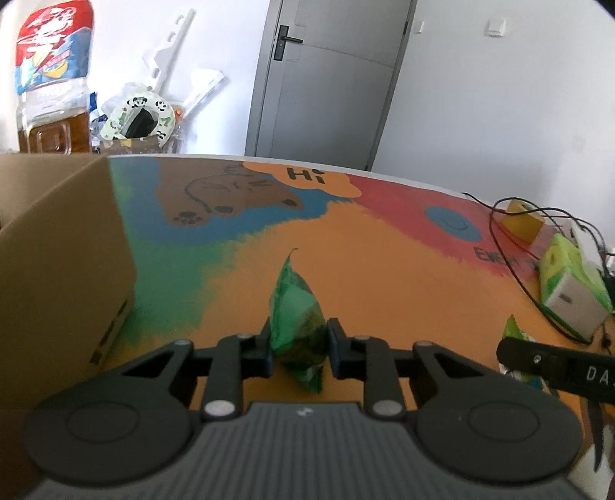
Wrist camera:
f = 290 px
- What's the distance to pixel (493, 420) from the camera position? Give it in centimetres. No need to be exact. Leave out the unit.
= 5
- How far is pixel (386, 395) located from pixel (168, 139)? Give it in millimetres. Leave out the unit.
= 1580
